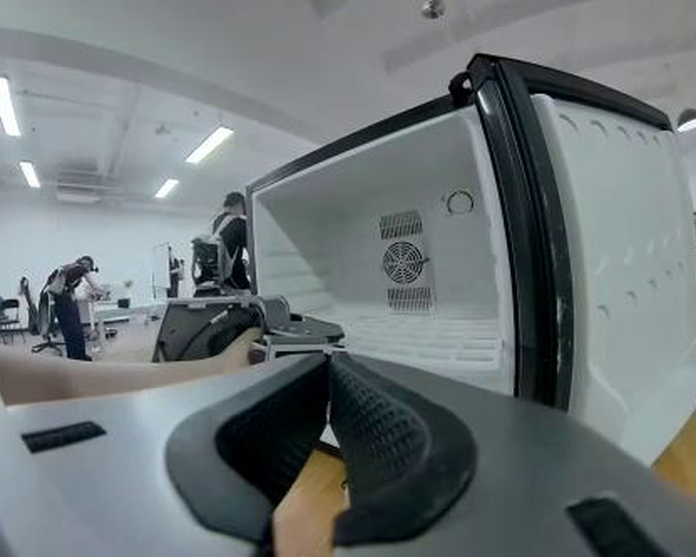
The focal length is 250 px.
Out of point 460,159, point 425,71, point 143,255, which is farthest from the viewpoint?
point 143,255

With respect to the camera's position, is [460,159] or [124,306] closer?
[460,159]

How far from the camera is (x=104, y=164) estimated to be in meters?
2.842

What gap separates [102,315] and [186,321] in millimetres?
3048

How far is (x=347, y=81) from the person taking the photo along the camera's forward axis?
82.25 inches

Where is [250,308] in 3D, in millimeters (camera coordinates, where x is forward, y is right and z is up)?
(204, -81, -27)

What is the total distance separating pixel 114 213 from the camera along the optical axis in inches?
141.17

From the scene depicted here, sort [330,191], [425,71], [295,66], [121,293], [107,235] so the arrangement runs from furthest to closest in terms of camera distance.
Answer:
1. [107,235]
2. [425,71]
3. [121,293]
4. [295,66]
5. [330,191]

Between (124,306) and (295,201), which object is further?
(124,306)

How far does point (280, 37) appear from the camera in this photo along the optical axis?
4.492 ft

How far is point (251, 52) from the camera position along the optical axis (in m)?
1.201

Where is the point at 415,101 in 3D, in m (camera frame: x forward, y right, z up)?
(3.099, 1.057, 2.568)

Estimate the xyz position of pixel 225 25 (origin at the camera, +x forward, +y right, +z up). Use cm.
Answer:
(100.2, -78.4, 158.4)

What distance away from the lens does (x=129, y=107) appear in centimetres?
197.9

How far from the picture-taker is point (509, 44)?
7.018 feet

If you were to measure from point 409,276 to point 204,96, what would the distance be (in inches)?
61.34

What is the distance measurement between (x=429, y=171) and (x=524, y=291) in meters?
0.240

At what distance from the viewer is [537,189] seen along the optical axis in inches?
6.03

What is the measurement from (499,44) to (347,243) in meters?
3.873

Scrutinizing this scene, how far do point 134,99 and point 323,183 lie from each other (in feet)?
11.288

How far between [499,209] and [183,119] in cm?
382.3

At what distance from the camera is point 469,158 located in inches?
11.76

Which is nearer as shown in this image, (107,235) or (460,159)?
(460,159)
